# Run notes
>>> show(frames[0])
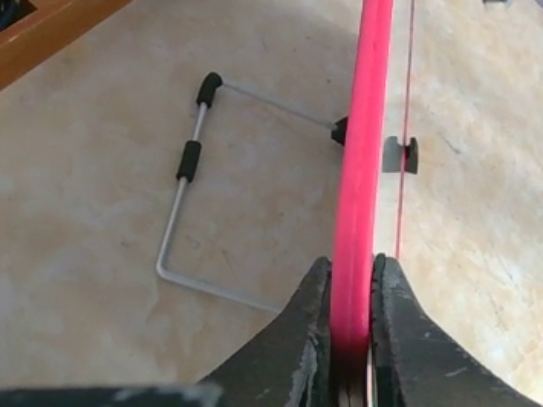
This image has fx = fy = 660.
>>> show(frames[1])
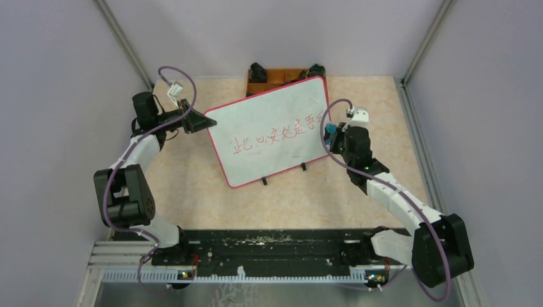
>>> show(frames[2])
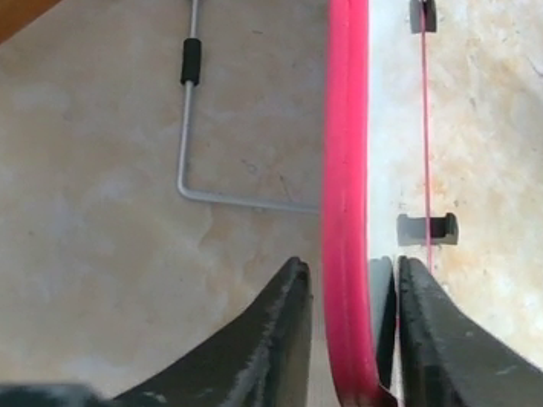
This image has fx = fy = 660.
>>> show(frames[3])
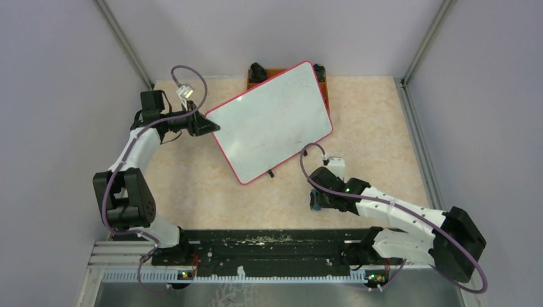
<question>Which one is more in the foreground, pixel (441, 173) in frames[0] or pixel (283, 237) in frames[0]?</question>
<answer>pixel (283, 237) in frames[0]</answer>
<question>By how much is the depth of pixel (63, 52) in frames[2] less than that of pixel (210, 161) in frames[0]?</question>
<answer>2.7 inches</answer>
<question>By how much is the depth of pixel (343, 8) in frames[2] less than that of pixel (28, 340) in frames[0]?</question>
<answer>8.6 inches</answer>
